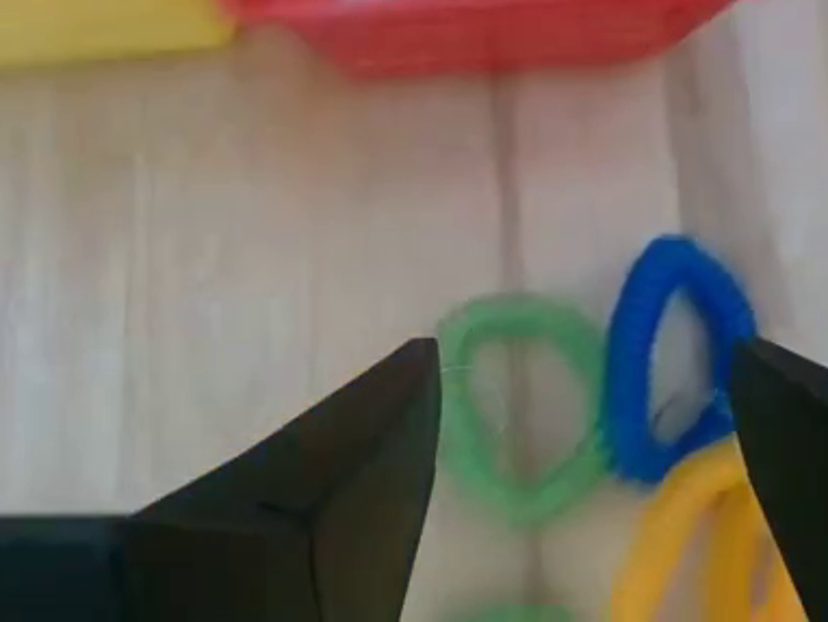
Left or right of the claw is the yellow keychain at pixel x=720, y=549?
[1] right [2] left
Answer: [1]
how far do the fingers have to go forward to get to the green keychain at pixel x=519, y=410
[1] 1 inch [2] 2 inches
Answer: [2]
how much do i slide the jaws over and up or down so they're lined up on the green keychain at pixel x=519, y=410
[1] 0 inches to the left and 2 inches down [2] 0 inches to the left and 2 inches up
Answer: [1]
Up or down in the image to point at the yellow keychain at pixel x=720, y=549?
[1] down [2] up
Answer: [1]
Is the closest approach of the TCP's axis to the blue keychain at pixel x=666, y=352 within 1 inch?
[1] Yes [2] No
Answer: [2]
